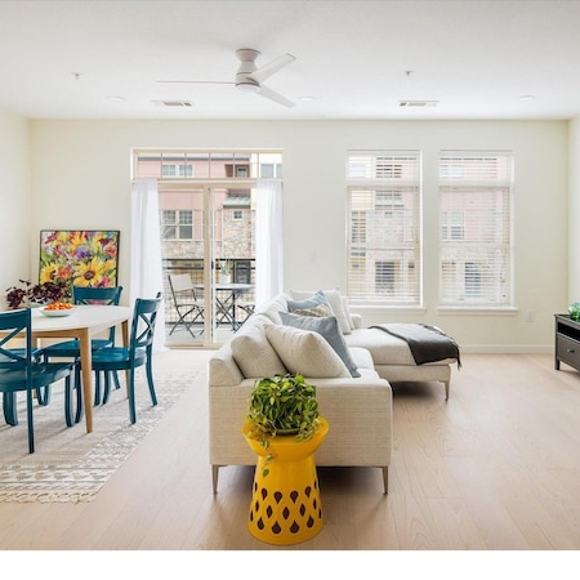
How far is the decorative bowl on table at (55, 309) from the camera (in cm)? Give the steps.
Endpoints: (39, 310), (74, 308)
Actual size ≈ 26.0 cm
Size in the image = √((74 - 39)² + (310 - 308)²) = 35 px
Focal length ≈ 500 px
Distance from the camera = focal length · actual size / size in the image = 500 · 26.0 / 35 = 371.4 cm
